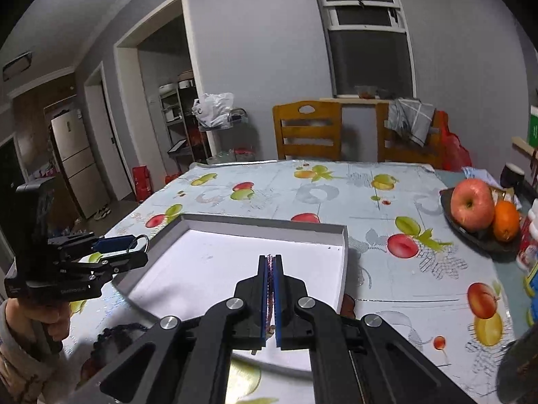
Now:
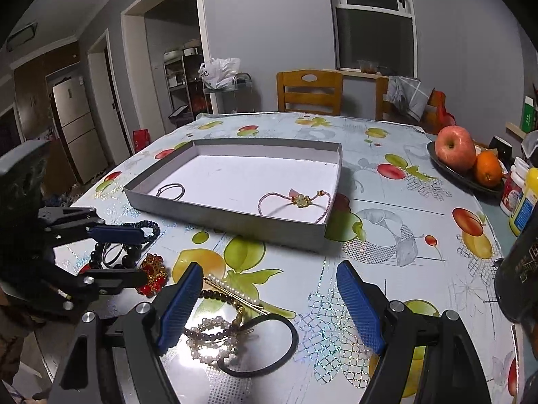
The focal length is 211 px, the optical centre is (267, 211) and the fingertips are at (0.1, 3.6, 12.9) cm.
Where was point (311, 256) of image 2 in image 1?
[307, 383]
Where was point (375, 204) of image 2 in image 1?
[383, 304]
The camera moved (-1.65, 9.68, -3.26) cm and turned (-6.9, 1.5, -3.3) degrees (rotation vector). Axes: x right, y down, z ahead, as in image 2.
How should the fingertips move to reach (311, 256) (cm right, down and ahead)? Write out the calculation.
Match in image 1: (307, 383)
Lens distortion: too large to triangulate
Estimated depth ≈ 19.3 cm
Right of the camera = (x - centre x) * depth / focal length = (311 - 267) * 19.3 / 211 = 4.0 cm
Down from the camera = (y - centre y) * depth / focal length = (256 - 211) * 19.3 / 211 = 4.1 cm
Offset = (right, down, depth) - fingertips = (4.0, 4.1, 19.3) - (0.1, 3.6, 12.9) = (3.9, 0.5, 6.4) cm
Between the fingers? no
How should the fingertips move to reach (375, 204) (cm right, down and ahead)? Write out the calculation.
Match in image 1: (383, 304)
Lens distortion: too large to triangulate
Estimated depth ≈ 24.4 cm
Right of the camera ≈ 13.7 cm
Down from the camera ≈ -1.0 cm
Offset = (right, down, depth) - fingertips = (13.7, -1.0, 24.4) - (0.1, 3.6, 12.9) = (13.6, -4.6, 11.5) cm
Between the fingers? no
